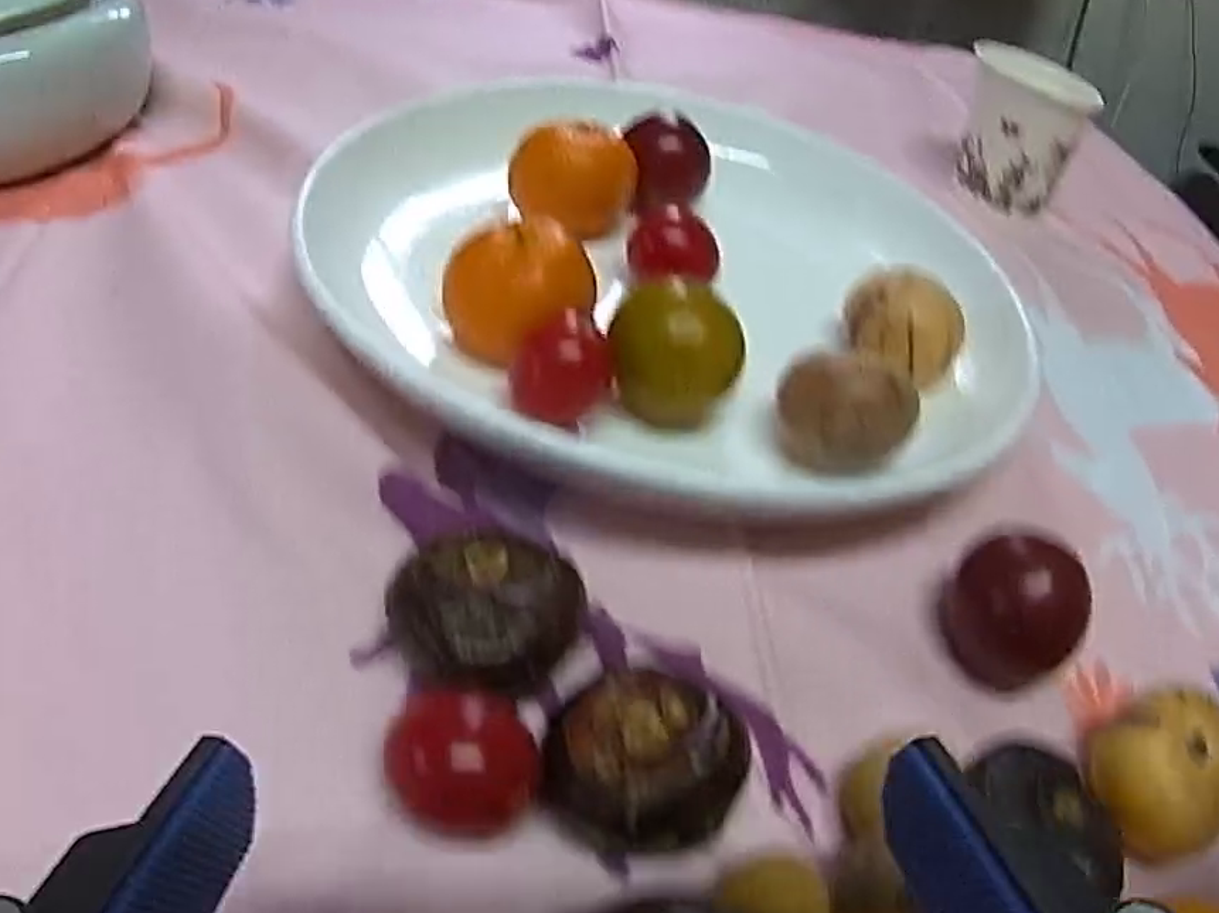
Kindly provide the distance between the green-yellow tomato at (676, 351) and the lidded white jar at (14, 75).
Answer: About 29.5 centimeters
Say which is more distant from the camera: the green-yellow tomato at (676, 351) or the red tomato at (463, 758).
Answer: The green-yellow tomato
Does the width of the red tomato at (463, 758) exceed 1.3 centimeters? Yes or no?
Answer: Yes
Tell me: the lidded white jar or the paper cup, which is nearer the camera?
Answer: The lidded white jar
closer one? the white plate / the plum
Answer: The plum
